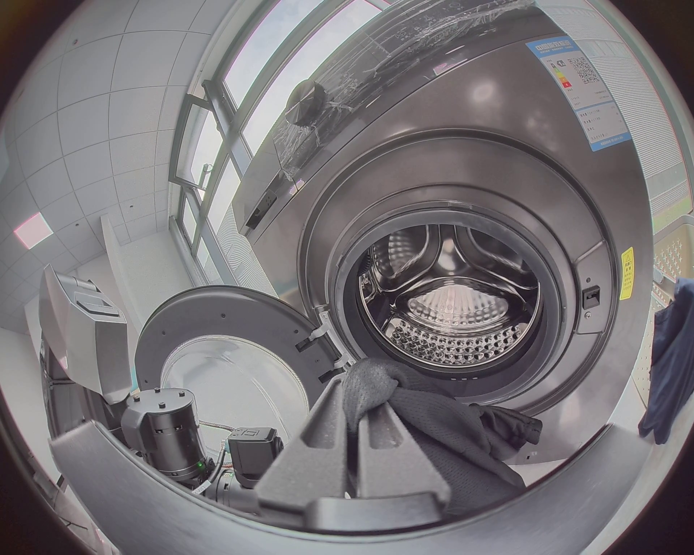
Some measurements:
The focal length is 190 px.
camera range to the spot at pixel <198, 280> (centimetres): 301
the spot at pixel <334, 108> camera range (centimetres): 16
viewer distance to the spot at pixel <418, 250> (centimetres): 48
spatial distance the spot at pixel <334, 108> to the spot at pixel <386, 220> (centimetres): 14
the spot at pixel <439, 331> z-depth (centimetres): 51
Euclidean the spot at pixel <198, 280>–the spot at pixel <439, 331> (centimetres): 399
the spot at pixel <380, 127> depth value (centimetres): 15
